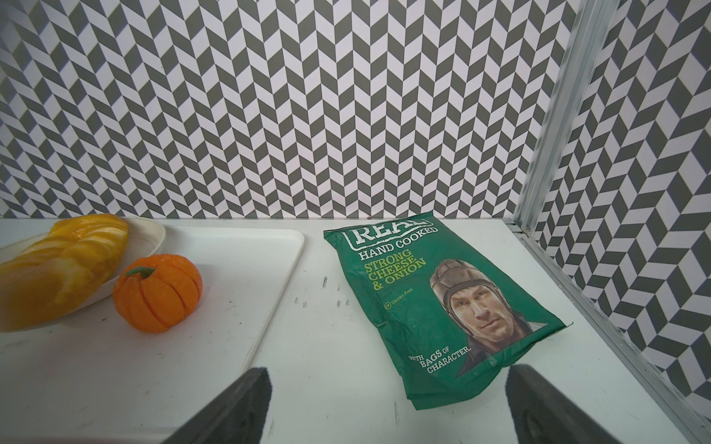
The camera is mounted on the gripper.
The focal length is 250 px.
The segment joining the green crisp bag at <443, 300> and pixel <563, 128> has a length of 0.342 meters.
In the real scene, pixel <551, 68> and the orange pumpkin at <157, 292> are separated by 0.569 meters, point to point.
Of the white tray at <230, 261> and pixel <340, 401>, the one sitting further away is the white tray at <230, 261>.
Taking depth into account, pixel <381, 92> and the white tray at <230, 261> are 0.328 meters apart.
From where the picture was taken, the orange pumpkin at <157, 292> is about 0.241 meters away.
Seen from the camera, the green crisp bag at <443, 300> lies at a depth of 0.263 meters.
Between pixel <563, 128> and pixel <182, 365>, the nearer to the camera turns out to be pixel <182, 365>.
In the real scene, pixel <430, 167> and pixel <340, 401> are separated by 0.359 meters, point to point.
